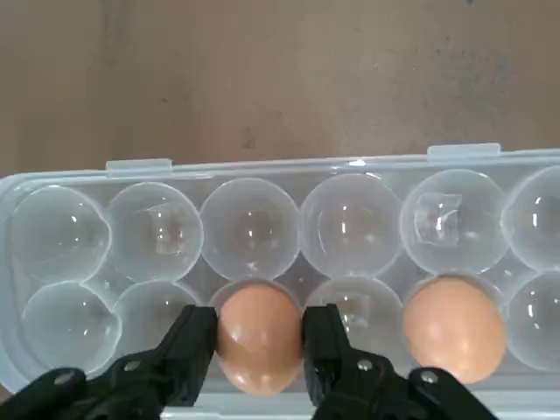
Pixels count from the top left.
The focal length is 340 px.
How far back from the lens is the point at (243, 278)? (in metres) Use a full sentence.
The z-distance from the camera to the point at (243, 278) is 0.166 m.
depth from camera for the point at (285, 206)
(in metres) Use a full sentence.
The camera sees the point at (285, 206) at a depth of 0.161 m.
Pick the nearer of the point at (97, 122) and the point at (10, 204). Use a full sentence.
Between the point at (97, 122) and the point at (10, 204), the lens is nearest to the point at (10, 204).
How far off is the point at (97, 122) from the point at (303, 27)? (in metres) Use a full sentence.
Measured point to point, the point at (303, 27) and the point at (97, 122) are 0.124 m apart.
Estimate the true distance between the point at (115, 66) and the point at (243, 278). (in metres) Use a full sentence.
The direct distance between the point at (115, 66) and the point at (243, 278) works out to 0.135 m.
What's the depth of the point at (381, 24) in this frame? (in metres) Use a full sentence.
The depth at the point at (381, 24) is 0.175 m.
